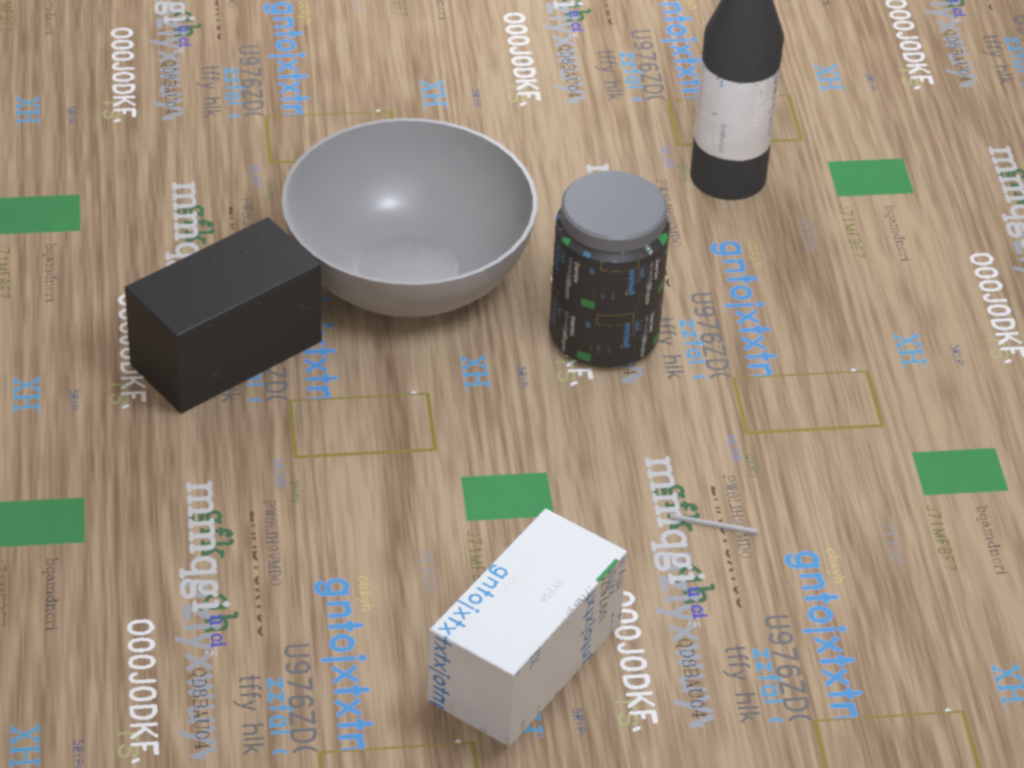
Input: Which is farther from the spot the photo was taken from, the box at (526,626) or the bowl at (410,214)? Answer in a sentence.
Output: That would be the bowl.
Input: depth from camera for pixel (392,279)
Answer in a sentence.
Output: Its depth is about 7.4 ft.
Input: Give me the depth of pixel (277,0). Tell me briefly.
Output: 8.2 ft.
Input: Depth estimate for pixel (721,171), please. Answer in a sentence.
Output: Its depth is about 7.6 ft.
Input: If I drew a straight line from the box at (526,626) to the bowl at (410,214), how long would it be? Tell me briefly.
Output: Roughly 1.6 ft.
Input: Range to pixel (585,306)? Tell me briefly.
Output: Close to 7.0 ft.
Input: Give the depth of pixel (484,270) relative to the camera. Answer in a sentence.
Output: It's roughly 7.1 ft from the lens.
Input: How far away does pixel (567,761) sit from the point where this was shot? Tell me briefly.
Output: 6.3 ft.
